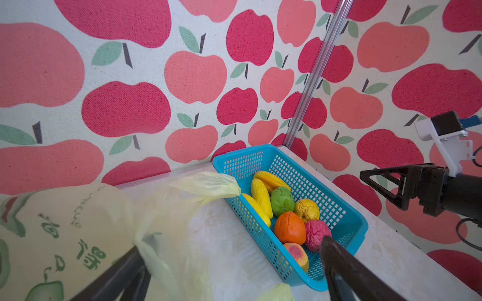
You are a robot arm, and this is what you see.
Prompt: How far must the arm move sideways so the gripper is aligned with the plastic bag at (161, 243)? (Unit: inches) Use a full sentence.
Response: The lateral shift required before the jaws line up with the plastic bag at (161, 243) is 1.8 in to the left.

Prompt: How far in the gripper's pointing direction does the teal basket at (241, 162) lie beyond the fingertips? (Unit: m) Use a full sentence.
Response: The approach-axis offset between the TCP and the teal basket at (241, 162) is 0.398 m.

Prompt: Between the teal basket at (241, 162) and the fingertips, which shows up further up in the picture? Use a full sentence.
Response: In the picture, the teal basket at (241, 162) appears further up.

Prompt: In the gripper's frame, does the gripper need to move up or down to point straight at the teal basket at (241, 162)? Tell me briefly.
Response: Shift down.

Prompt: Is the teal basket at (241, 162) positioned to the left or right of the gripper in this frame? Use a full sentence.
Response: To grasp the teal basket at (241, 162), the jaws have to slide right.

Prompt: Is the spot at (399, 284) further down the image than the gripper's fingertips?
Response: Yes.

